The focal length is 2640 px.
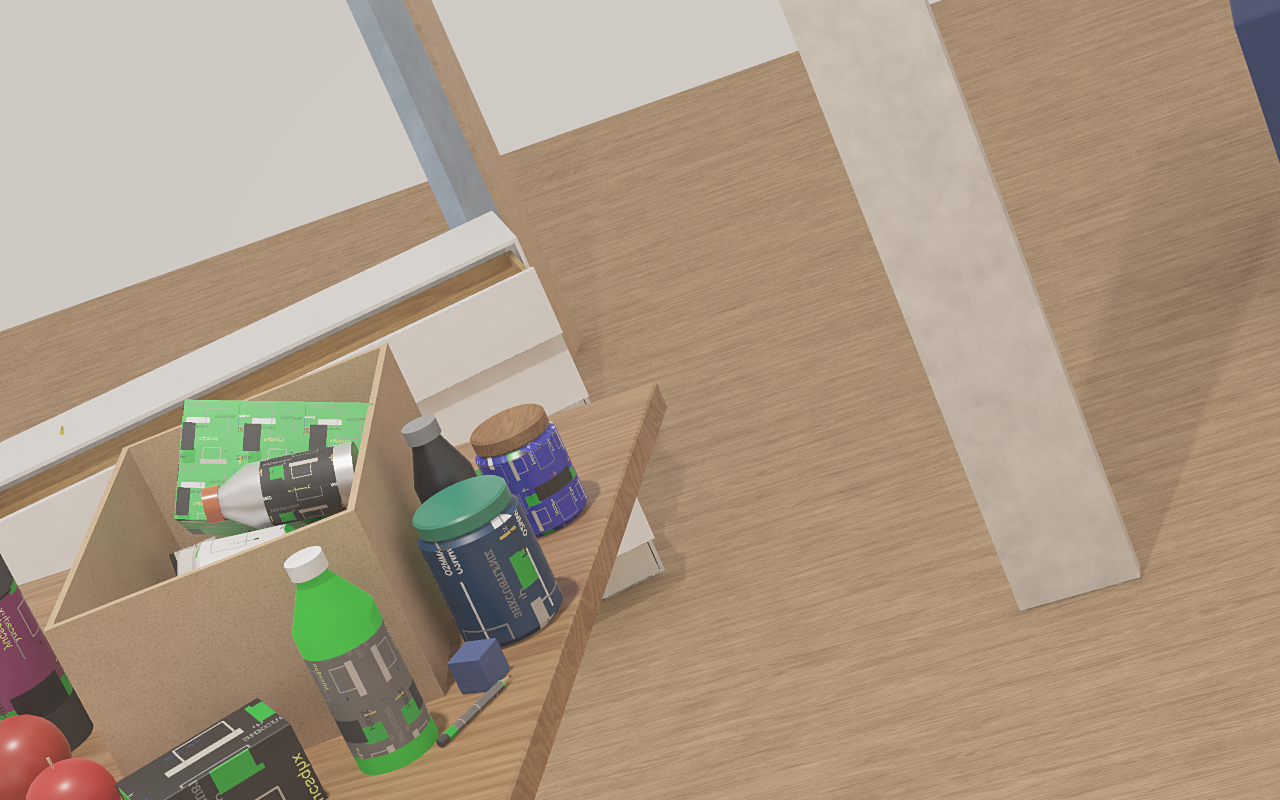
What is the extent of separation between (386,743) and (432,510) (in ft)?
0.696

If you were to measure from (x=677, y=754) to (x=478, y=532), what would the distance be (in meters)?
1.529

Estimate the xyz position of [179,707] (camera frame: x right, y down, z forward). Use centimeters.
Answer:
(-35.7, 23.8, 204.6)

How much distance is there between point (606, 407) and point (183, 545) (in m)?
0.412

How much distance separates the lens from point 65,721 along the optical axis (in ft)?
7.350

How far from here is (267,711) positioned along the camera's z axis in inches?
77.94

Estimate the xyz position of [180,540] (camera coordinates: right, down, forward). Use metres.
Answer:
(-0.418, 0.128, 2.402)

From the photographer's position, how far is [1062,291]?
4.465 meters

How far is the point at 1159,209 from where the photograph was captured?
4630 mm

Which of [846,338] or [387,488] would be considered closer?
[387,488]

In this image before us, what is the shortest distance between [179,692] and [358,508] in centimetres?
20.5

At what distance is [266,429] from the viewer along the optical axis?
2205mm

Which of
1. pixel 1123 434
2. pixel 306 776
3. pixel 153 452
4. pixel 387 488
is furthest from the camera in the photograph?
pixel 1123 434

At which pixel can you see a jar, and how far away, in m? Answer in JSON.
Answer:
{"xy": [487, 561], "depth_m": 2.055}

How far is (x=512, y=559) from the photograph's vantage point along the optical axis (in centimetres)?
206.4

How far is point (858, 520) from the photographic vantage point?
3963 millimetres

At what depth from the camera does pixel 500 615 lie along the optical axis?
2.071 metres

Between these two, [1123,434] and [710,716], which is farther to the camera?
[1123,434]
